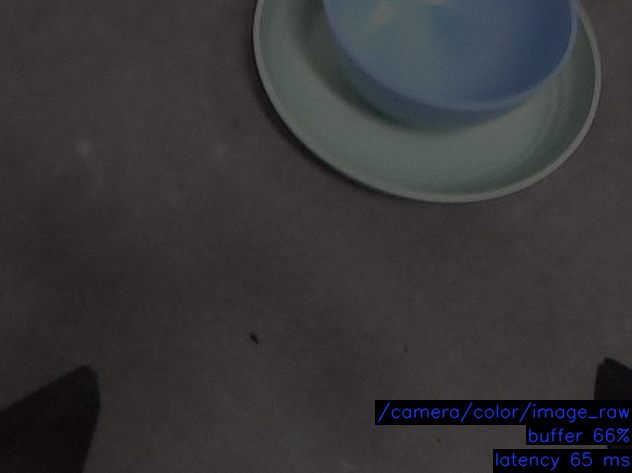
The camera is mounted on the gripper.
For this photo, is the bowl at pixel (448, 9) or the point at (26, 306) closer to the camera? The point at (26, 306).
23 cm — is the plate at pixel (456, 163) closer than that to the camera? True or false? False.
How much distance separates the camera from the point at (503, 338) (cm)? 33.7 cm.
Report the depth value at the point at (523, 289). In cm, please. 34.9 cm.
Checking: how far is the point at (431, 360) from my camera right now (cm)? 33.0 cm.
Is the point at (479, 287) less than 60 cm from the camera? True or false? True.
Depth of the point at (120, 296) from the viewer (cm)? 33.0 cm.
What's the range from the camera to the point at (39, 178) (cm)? 35.2 cm.
